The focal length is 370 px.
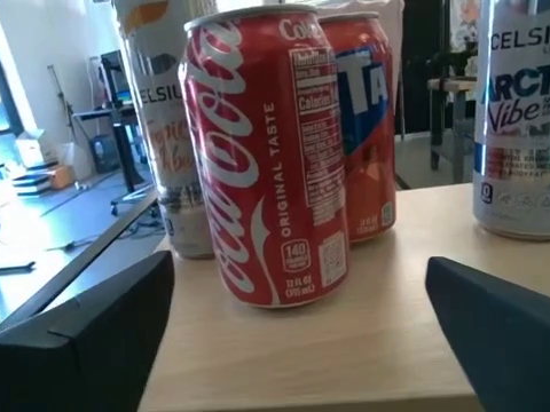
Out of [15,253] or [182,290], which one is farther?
[15,253]

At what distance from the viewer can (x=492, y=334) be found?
0.08 m

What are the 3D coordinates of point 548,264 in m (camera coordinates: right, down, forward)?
(0.129, 0.028, 0.175)

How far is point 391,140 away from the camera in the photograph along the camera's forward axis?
20.7 cm

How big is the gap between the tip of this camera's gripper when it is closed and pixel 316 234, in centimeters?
4.7

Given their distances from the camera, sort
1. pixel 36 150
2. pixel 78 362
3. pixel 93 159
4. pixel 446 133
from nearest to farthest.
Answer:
pixel 78 362 → pixel 446 133 → pixel 36 150 → pixel 93 159

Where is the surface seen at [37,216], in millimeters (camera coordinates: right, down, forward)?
(-2507, 115, 3885)

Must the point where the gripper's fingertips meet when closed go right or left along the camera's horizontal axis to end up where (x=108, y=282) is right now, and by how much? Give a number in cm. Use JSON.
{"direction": "left", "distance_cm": 4.7}

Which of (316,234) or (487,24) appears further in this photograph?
(487,24)

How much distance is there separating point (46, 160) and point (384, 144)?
17.790ft

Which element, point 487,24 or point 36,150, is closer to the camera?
point 487,24

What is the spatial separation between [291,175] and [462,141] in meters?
3.27

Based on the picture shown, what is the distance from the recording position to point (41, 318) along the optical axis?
0.212 feet

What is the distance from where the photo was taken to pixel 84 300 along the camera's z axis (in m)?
0.07

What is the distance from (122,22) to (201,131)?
0.299ft

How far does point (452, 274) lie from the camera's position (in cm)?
9.6

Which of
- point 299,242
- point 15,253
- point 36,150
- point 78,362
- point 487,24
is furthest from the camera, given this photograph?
point 36,150

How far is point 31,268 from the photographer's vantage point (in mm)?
2736

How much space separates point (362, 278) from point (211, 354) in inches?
3.22

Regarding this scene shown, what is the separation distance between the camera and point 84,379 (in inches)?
2.45

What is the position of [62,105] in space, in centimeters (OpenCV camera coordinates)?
(-291.8, -137.5, 506.6)

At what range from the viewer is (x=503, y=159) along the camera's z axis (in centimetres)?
19.1

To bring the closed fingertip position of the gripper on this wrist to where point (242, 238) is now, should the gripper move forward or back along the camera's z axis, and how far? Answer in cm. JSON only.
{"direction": "forward", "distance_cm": 4.5}

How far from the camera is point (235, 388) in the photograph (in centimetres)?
13.0

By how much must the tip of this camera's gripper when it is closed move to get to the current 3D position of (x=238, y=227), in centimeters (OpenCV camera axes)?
(-2.5, -1.0, 4.3)

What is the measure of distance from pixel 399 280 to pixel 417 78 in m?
3.66

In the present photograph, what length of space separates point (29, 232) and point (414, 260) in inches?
159.11
